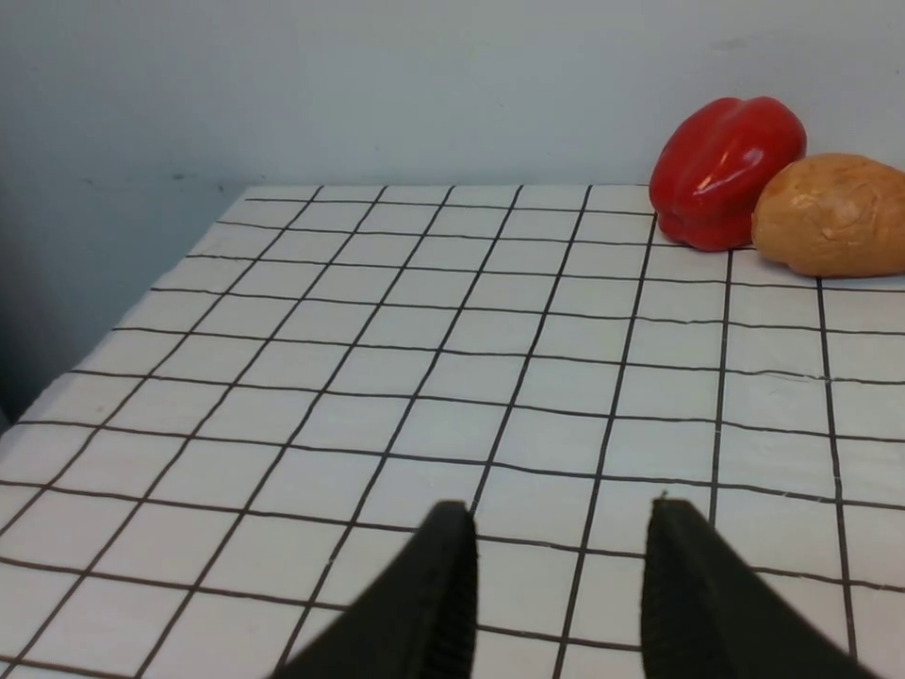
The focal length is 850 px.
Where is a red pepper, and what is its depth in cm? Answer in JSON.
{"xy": [742, 138], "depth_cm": 46.3}
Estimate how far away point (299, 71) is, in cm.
55.5
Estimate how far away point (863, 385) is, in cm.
38.3
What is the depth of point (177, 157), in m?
0.60
